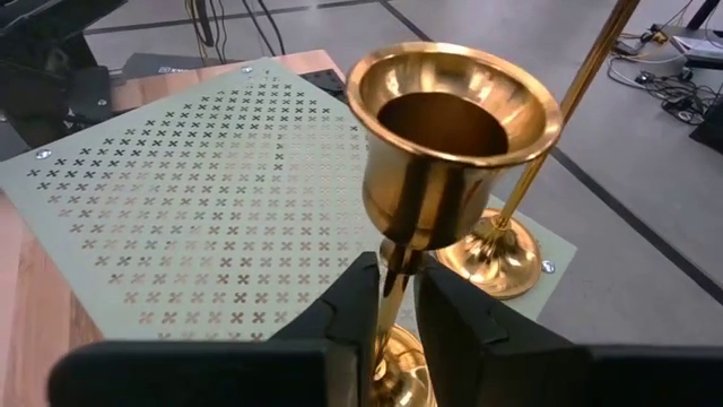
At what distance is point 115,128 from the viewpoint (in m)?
0.282

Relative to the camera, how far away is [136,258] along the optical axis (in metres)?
0.210

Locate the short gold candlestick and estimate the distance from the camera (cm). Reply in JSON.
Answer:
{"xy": [453, 124], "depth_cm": 8.7}

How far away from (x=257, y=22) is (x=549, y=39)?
191.8 cm

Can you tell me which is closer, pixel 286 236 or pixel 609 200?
pixel 286 236

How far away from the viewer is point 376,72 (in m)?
0.079

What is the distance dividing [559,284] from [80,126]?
53.11 inches

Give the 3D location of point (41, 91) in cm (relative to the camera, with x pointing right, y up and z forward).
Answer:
(-34.0, 12.2, 38.4)

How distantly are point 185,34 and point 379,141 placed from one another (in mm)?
2427

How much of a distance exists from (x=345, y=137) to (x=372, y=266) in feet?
0.696

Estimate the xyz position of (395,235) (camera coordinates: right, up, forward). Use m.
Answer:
(0.007, -0.007, 0.082)

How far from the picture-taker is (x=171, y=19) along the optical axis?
216.8 centimetres

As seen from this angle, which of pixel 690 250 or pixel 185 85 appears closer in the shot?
pixel 185 85

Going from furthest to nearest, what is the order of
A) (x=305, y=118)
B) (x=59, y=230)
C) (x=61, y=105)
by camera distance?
(x=61, y=105) → (x=305, y=118) → (x=59, y=230)

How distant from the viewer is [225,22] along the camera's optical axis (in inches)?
89.84

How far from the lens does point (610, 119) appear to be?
6.299 feet

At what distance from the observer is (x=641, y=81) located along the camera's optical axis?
84.77 inches

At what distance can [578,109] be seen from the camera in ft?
6.439
